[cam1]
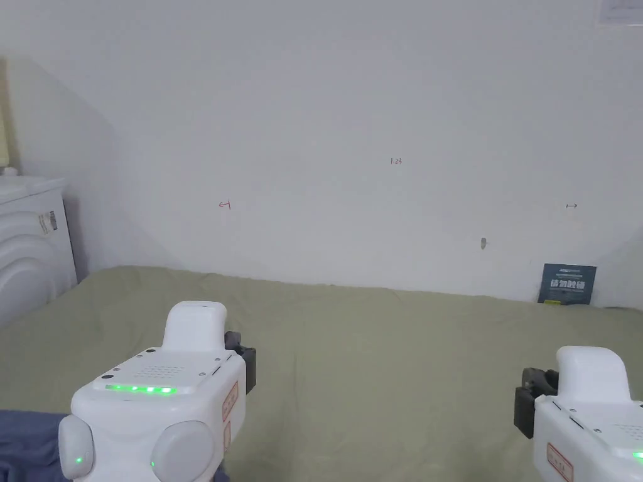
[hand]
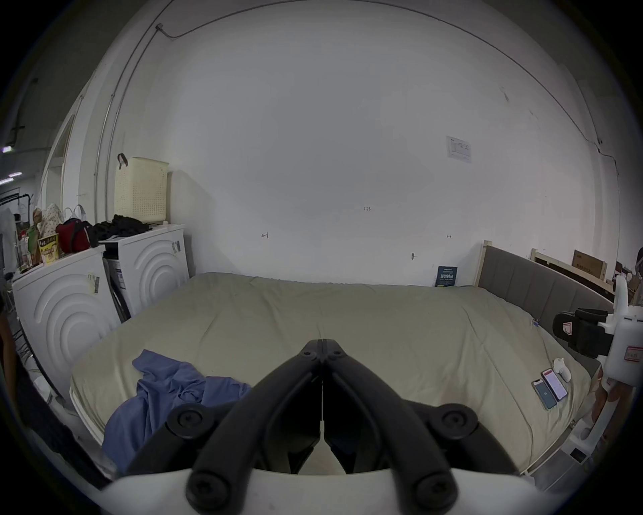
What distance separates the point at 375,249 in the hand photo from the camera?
1.188 m
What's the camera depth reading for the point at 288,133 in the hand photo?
1.032 m
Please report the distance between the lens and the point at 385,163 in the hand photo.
1.051 m
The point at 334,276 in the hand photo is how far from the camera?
1.244 m
